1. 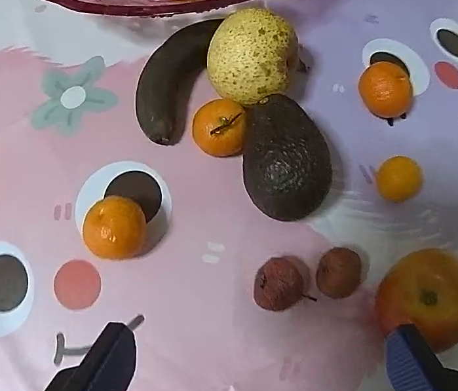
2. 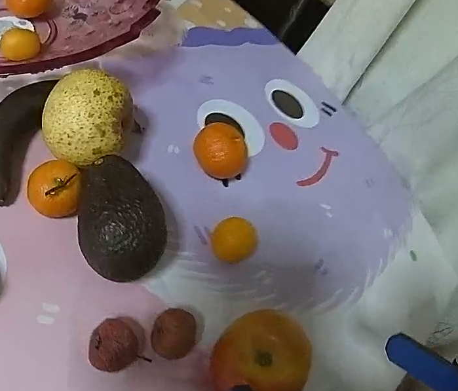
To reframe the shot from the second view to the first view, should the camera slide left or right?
Left.
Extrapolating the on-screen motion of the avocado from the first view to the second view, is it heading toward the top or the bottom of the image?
The bottom.
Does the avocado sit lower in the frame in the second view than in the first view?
Yes.
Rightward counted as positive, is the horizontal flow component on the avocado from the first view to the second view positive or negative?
Negative.
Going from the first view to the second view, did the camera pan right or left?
Right.
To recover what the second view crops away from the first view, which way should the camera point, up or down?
Down.
